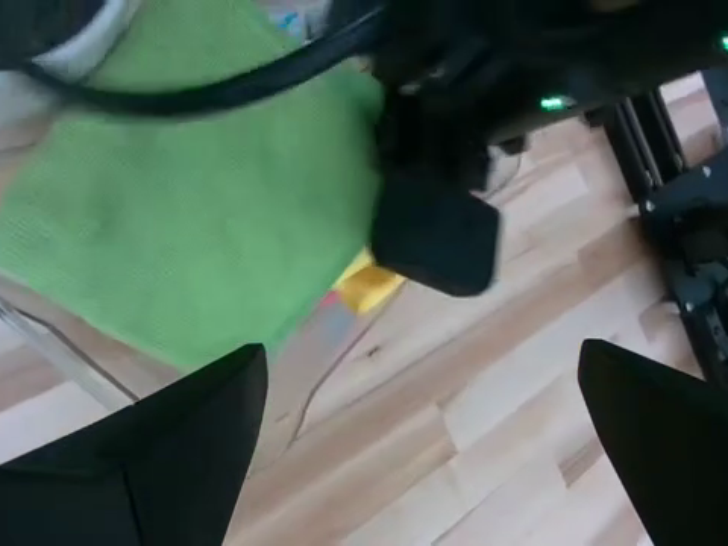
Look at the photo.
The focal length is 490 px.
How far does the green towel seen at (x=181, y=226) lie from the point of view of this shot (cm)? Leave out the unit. 20.5
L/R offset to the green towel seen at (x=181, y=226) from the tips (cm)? left 9.2
